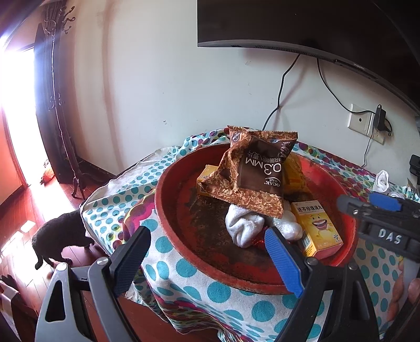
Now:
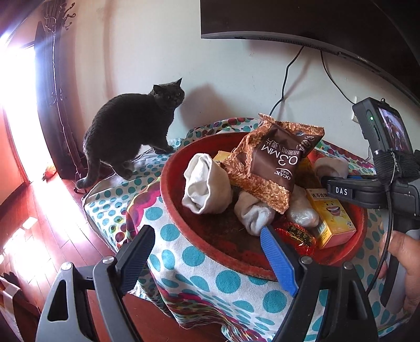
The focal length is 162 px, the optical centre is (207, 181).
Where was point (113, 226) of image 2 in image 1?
[111, 234]
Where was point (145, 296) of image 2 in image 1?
[142, 302]
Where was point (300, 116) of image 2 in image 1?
[295, 124]
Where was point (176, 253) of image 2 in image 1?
[170, 265]
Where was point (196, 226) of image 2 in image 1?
[190, 239]
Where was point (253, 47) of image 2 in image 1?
[249, 55]
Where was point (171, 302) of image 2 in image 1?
[166, 309]
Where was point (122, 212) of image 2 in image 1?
[120, 220]
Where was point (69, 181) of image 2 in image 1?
[67, 186]
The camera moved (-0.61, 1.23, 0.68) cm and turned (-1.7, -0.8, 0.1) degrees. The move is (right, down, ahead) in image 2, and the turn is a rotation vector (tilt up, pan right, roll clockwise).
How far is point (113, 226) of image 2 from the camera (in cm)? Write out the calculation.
In image 1: (111, 234)
Lens distortion: too large to triangulate
Estimated depth ≈ 35.4 cm
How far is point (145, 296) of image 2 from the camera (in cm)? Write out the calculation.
In image 1: (142, 302)
Lens distortion: too large to triangulate
Estimated depth ≈ 55.8 cm
